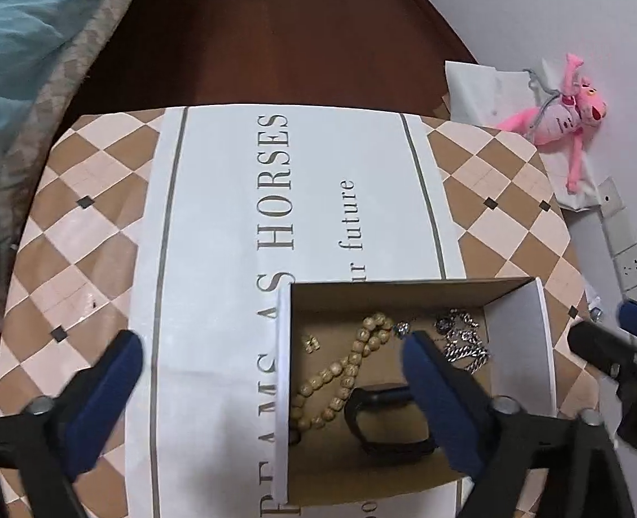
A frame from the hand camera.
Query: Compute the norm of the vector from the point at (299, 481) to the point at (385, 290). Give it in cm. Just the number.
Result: 13.2
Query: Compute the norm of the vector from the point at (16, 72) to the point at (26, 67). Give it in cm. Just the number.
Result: 2.1
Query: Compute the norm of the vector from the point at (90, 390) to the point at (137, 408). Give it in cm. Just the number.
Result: 16.3
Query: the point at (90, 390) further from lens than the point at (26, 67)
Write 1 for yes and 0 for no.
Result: 0
